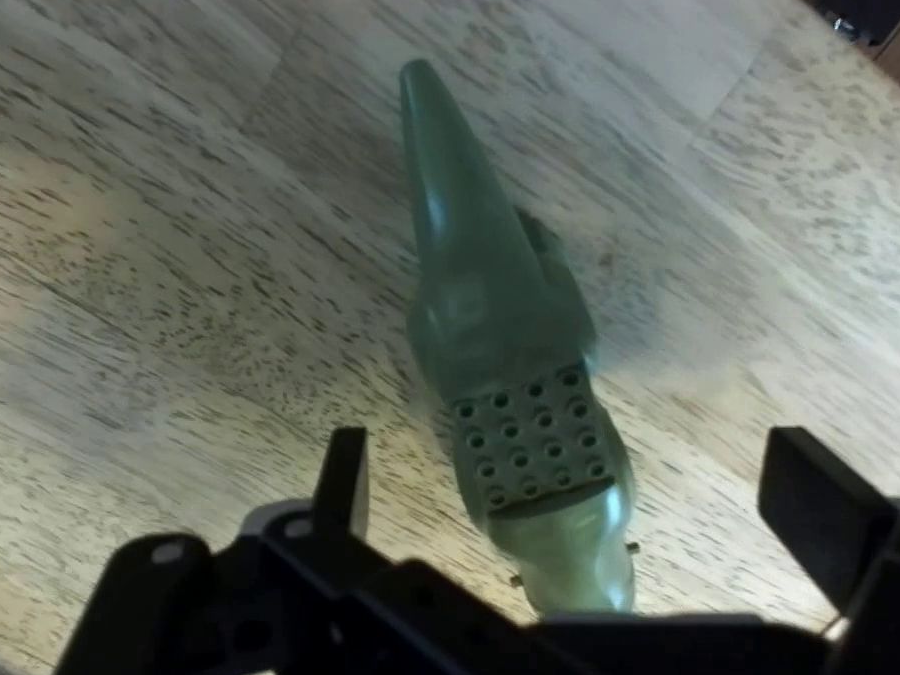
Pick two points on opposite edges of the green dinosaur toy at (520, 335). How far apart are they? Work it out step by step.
True span: about 4.0 cm
Edge pixels: (419, 369), (589, 312)
Span in pixels = sqrt((589 - 419)^2 + (369 - 312)^2) = 179 px
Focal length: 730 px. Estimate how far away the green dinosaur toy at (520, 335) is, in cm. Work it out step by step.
Distance from the camera = focal length * true span / span in pixels = 730 * 4.0 / 179 = 16.3 cm
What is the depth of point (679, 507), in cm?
22.9
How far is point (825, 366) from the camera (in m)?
0.212
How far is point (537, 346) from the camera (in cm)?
15.5
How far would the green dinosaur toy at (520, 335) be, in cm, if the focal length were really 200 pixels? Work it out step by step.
Distance from the camera = focal length * true span / span in pixels = 200 * 4.0 / 179 = 4.5 cm
